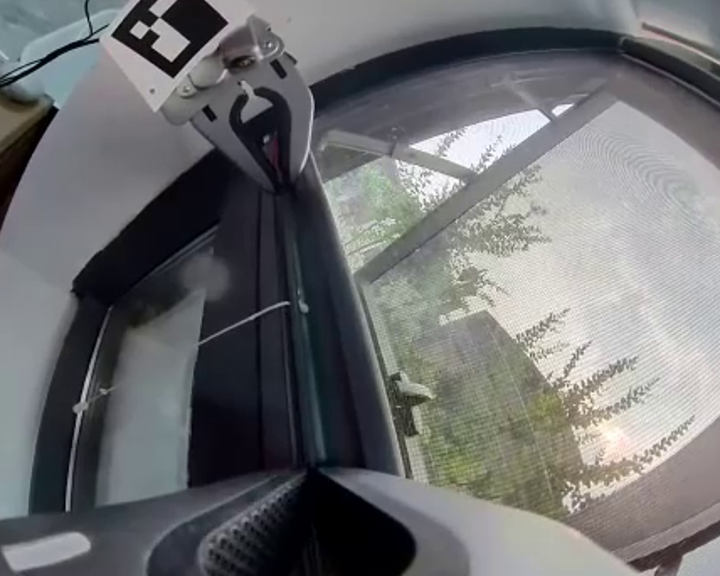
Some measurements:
As far as I can tell, the surface at (433, 213) is 579mm from the camera.
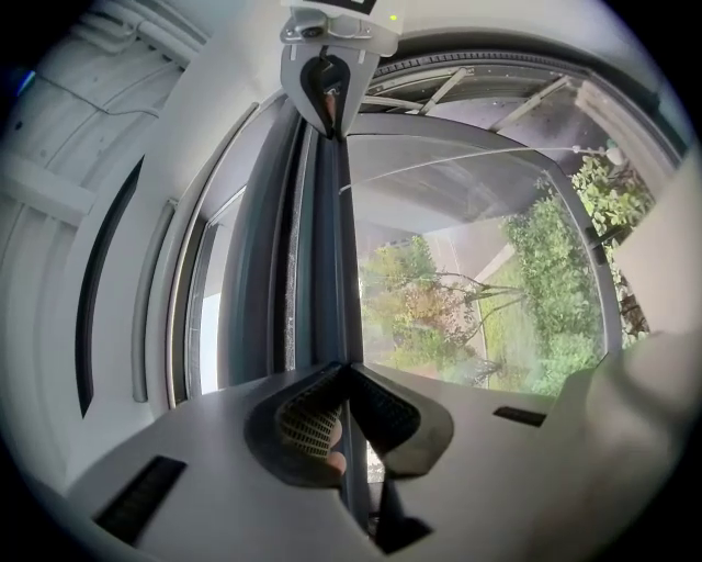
As far as I can tell, the surface at (265, 194) is 136mm from the camera.
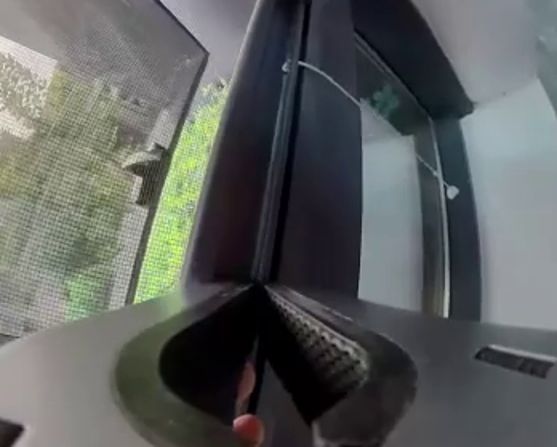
As far as I can tell, the surface at (426, 45) is 408mm from the camera.
